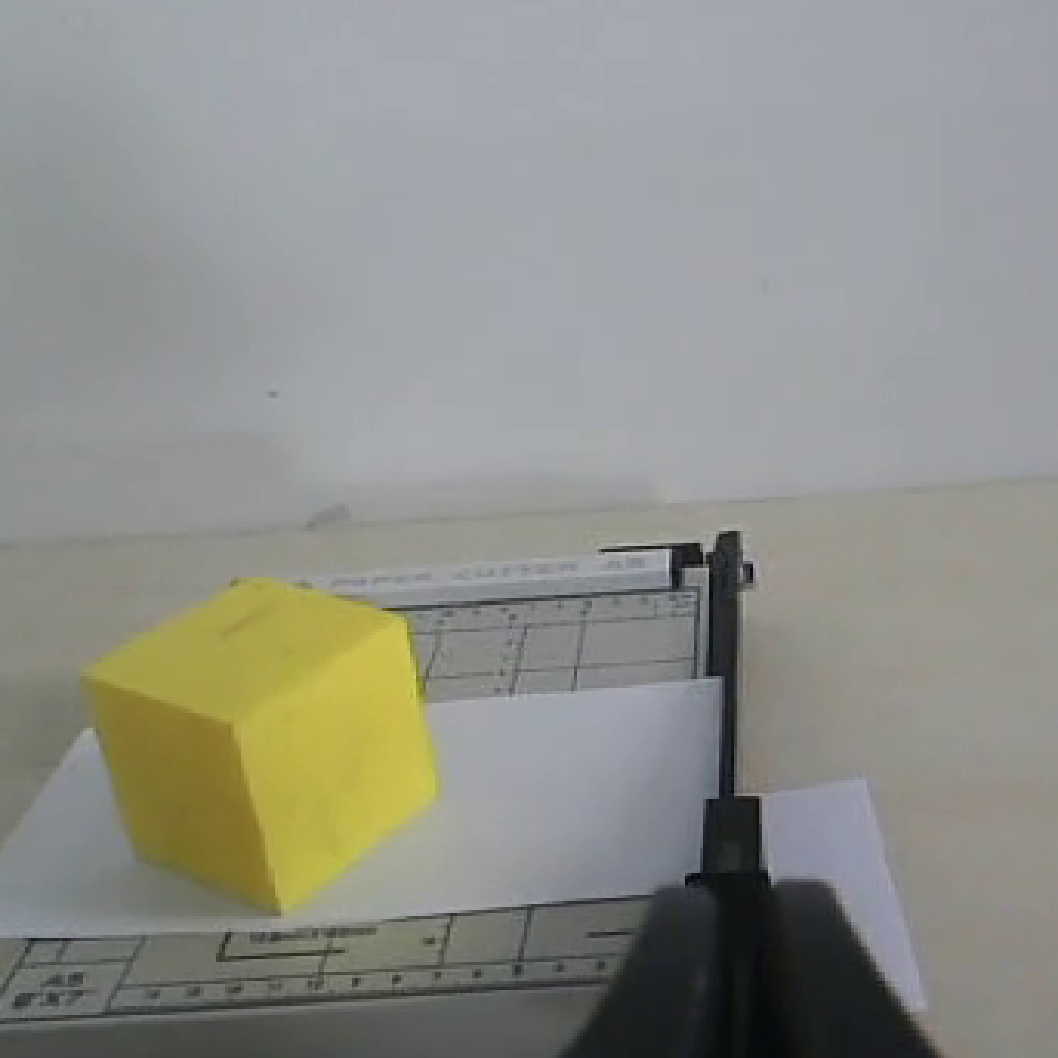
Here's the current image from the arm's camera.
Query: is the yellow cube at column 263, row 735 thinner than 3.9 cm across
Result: Nope
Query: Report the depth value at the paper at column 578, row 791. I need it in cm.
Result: 44.2 cm
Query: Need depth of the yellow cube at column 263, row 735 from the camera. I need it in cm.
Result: 38.2 cm
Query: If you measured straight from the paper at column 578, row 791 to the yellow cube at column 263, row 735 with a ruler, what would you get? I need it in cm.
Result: 9.6 cm
